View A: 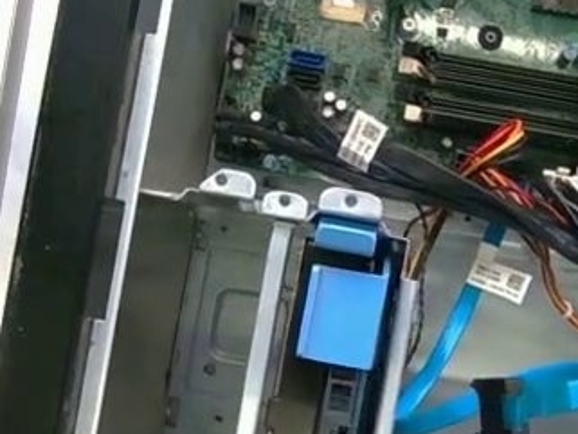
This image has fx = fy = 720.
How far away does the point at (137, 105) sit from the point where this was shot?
It's roughly 7.6 inches from the lens.

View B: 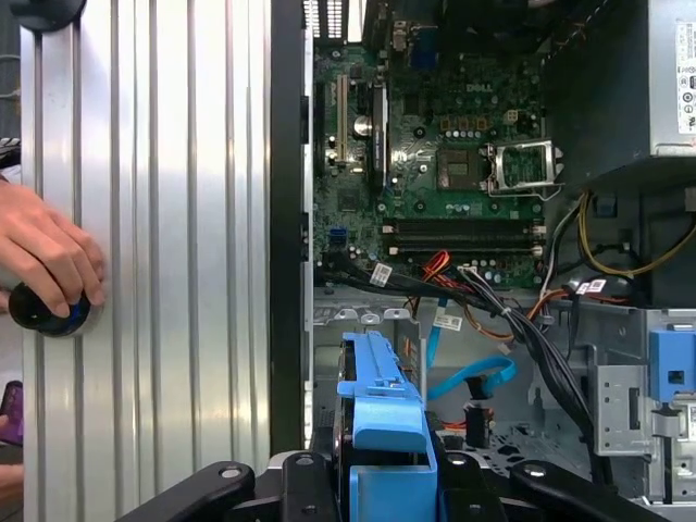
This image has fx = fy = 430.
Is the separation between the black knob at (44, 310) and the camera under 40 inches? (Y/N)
Y.

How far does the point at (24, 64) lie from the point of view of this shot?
Depth: 17.7 inches.

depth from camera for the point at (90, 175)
Roughly 17.4 inches from the viewpoint.

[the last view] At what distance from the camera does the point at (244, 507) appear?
3.9 inches or so.

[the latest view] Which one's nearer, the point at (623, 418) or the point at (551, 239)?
Should be the point at (623, 418).

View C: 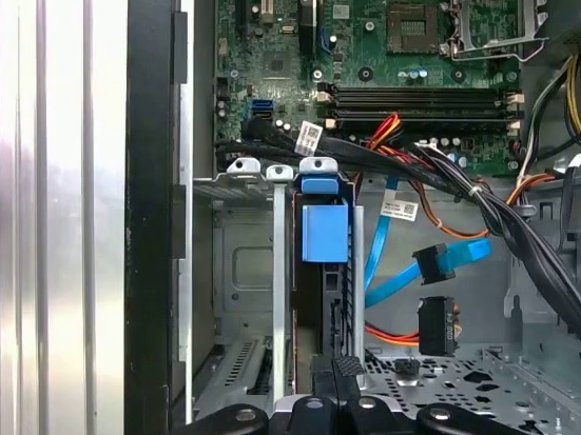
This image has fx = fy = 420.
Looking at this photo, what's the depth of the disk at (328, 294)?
It's about 7.7 inches away.

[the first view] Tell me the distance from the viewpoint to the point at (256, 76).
Depth: 13.5 inches.

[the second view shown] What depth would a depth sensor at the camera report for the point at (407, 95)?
Maybe 17.1 inches.

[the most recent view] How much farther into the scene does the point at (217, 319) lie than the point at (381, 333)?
The gap is 4.0 inches.

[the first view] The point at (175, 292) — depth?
It's roughly 13.4 inches from the lens.

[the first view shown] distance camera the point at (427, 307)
Looks like 13.6 inches.

